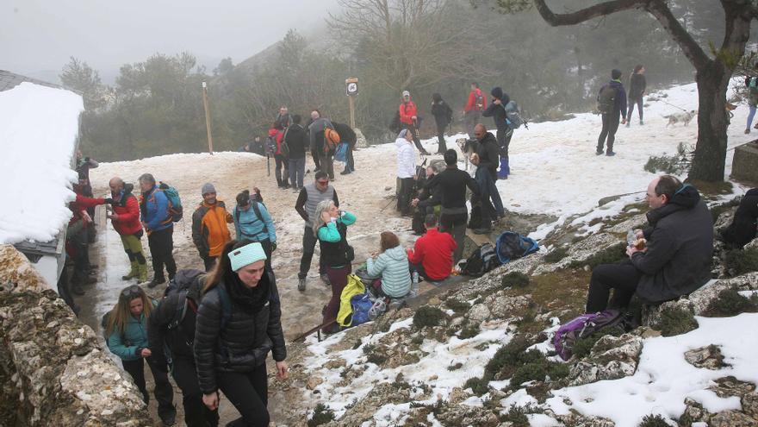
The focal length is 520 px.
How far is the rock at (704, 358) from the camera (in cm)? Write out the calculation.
Edge pixels: (685, 360), (721, 352)
Physical size ~ 25.2 cm
Size in pixels = sqrt((721 - 685)**2 + (360 - 352)**2) = 37 px
Distance = focal length * physical size / size in pixels = 520 * 25.2 / 37 = 354.2 cm
